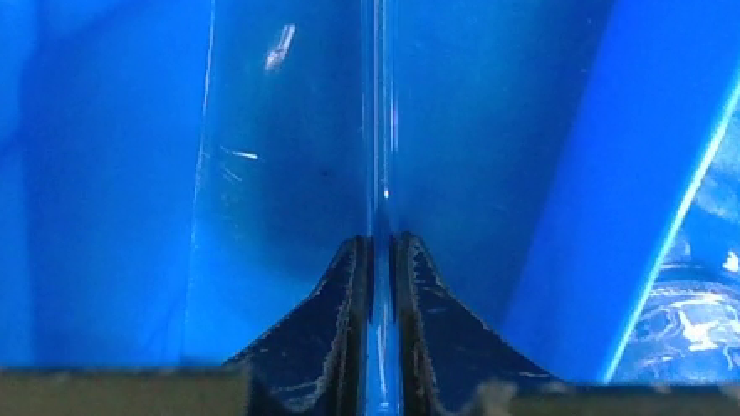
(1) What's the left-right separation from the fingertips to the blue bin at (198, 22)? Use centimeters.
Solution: left: 3.7cm
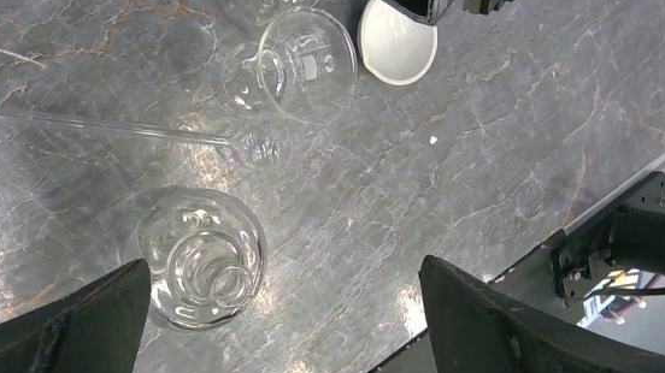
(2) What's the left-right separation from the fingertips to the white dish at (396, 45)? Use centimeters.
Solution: right: 7.6cm
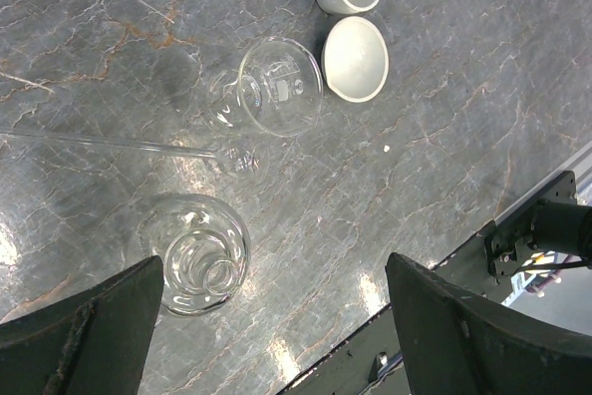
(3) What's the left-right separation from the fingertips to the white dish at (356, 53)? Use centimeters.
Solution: right: 6.6cm
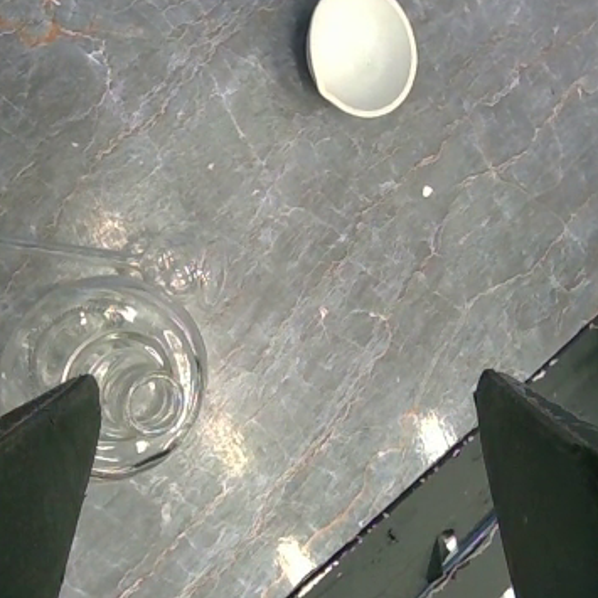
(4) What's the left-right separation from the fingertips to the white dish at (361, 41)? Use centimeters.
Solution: right: 3.6cm
